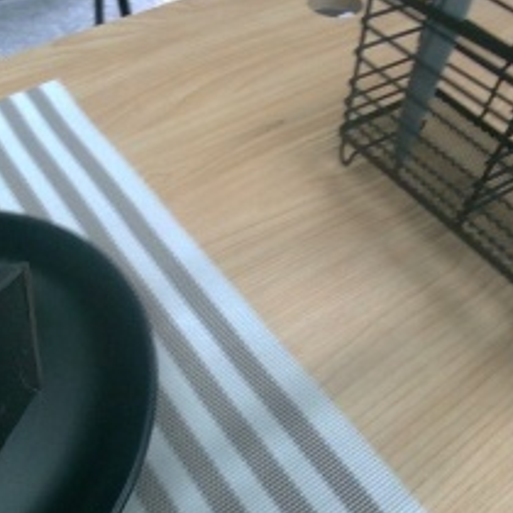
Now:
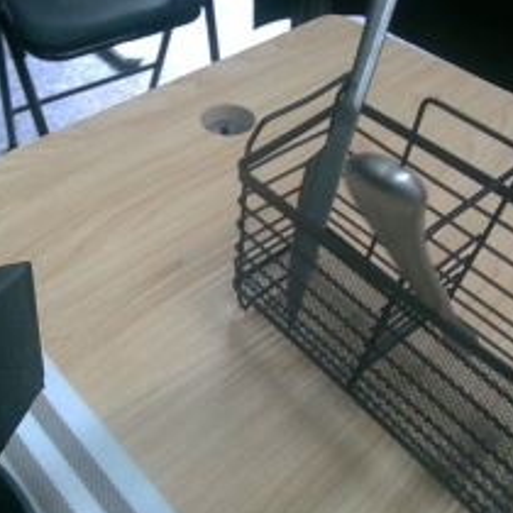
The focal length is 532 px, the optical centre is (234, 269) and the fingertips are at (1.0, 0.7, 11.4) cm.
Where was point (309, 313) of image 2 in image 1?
[417, 161]
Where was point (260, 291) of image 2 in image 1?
[367, 142]
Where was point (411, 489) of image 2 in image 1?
[512, 336]
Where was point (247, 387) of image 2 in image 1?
[346, 231]
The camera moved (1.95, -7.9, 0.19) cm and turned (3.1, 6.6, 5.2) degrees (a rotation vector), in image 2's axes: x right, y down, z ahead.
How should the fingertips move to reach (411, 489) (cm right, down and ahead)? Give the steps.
Same point in image 1: (512, 336)
Lens distortion: small
Without the rotation = (512, 336) rotated by (-3.1, -6.6, -5.2) degrees = (446, 339)
Parallax in y = 339 - 489 = -150 px
Pixels from centre = 339 - 269 = 70 px
Depth = (focal length * move down - pixels from centre * move ahead) / parallax = (532 * (-7.9) - 70 * 0.19) / (-150) = (-4202.8 - 13.3) / (-150) = -4216.1 / (-150) = 28.1 cm
Right of the camera = (x - centre x) * depth / focal length = (411 - 234) * 28.1 / 532 = 9.3 cm
Down from the camera = (y - centre y) * depth / focal length = (489 - 269) * 28.1 / 532 = 11.6 cm
Offset = (right, down, depth) - fingertips = (9.3, 11.6, 28.1) - (1.0, 0.7, 11.4) = (8.3, 10.9, 16.7) cm
Would closing now pinch that exact spot? no
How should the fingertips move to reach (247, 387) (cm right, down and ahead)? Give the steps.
Same point in image 1: (346, 231)
Lens distortion: small
Without the rotation = (346, 231) rotated by (-3.1, -6.6, -5.2) degrees = (281, 253)
Parallax in y = 253 - 387 = -134 px
Pixels from centre = 253 - 269 = -16 px
Depth = (focal length * move down - pixels from centre * move ahead) / parallax = (532 * (-7.9) - (-16) * 0.19) / (-134) = (-4202.8 - (-3.04)) / (-134) = -4199.76 / (-134) = 31.3 cm
Right of the camera = (x - centre x) * depth / focal length = (247 - 234) * 31.3 / 532 = 0.8 cm
Down from the camera = (y - centre y) * depth / focal length = (387 - 269) * 31.3 / 532 = 6.9 cm
Offset = (right, down, depth) - fingertips = (0.8, 6.9, 31.3) - (1.0, 0.7, 11.4) = (-0.2, 6.2, 19.9) cm
Would closing now pinch that exact spot? no
